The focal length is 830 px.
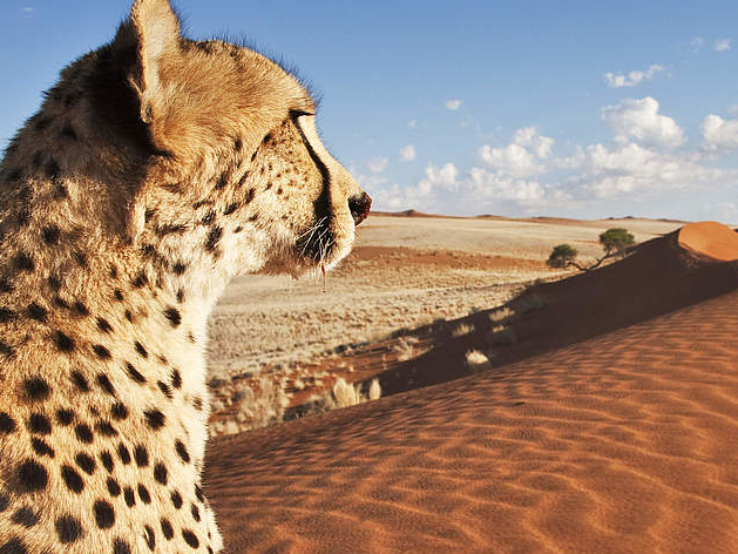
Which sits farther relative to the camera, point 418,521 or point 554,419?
point 554,419

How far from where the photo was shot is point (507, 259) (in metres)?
60.5

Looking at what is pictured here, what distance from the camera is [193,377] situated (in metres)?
2.19

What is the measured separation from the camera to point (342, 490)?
16.6 ft

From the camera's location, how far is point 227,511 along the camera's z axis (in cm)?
510

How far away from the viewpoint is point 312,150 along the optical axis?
2.45 metres

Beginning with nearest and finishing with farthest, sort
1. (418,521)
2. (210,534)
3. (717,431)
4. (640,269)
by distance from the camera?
(210,534) < (418,521) < (717,431) < (640,269)

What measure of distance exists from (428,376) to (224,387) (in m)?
4.49

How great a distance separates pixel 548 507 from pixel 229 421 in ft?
29.7

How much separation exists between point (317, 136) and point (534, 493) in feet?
9.34

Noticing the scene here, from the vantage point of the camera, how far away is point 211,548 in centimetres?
199

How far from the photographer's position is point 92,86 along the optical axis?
2.14 metres

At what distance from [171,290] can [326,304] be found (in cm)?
3070

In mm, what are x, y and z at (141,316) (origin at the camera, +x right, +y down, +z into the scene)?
(-556, 101, 2101)

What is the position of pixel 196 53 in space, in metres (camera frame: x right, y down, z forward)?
(-0.44, -0.57, 2.24)

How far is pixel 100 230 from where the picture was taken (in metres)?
2.05

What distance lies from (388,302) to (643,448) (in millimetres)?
27182

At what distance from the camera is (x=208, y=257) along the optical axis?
223 cm

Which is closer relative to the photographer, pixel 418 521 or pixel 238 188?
pixel 238 188

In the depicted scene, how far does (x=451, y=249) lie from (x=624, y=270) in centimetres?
4549

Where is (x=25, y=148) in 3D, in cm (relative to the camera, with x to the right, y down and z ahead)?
(-83, -30, 213)

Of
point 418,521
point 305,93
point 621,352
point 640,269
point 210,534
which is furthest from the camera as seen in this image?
point 640,269

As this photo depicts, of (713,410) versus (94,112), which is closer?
(94,112)
